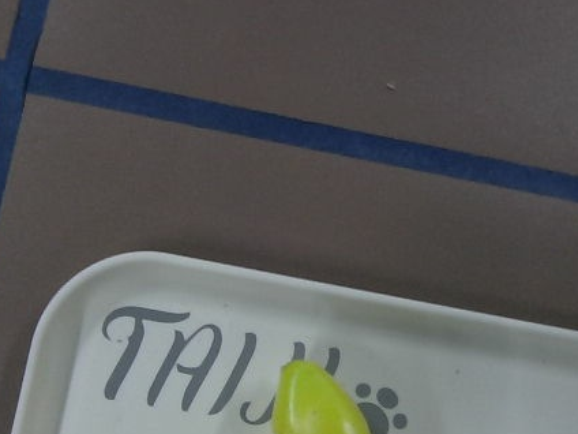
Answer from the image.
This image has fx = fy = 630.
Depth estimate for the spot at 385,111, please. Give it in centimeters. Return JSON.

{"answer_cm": 22.7}

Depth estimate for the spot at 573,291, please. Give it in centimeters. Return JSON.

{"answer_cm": 22.1}

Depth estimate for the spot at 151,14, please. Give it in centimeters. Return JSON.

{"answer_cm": 22.6}

